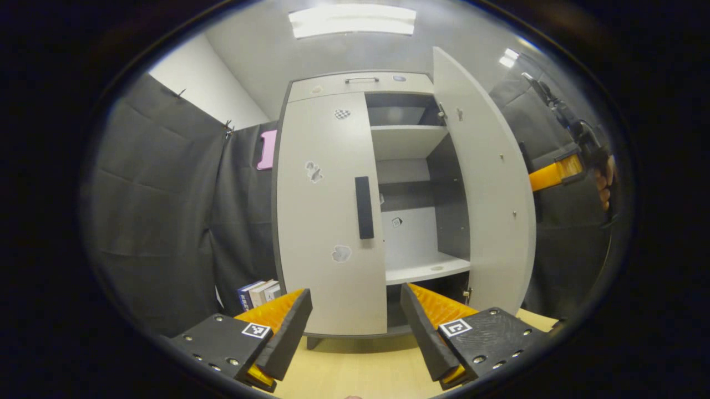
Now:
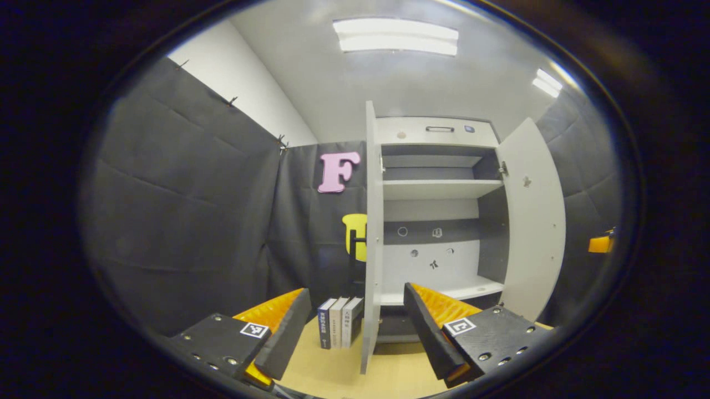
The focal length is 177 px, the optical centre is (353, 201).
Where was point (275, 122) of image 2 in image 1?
[224, 108]
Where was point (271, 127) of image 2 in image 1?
[218, 114]
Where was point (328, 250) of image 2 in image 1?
[264, 230]
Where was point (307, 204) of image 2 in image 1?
[246, 184]
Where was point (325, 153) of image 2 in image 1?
[266, 131]
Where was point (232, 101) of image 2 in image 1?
[180, 93]
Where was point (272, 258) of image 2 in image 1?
[218, 244]
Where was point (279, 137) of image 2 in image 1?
[226, 123]
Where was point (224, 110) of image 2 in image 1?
[173, 102]
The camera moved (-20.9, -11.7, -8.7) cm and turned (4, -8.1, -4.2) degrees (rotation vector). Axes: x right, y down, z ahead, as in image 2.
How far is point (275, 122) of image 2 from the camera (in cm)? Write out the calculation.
Match in image 1: (224, 108)
Lens distortion: too large to triangulate
Estimated depth ≈ 163.5 cm
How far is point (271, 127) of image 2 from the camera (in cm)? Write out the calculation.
Match in image 1: (218, 114)
Lens distortion: too large to triangulate
Estimated depth ≈ 155.4 cm
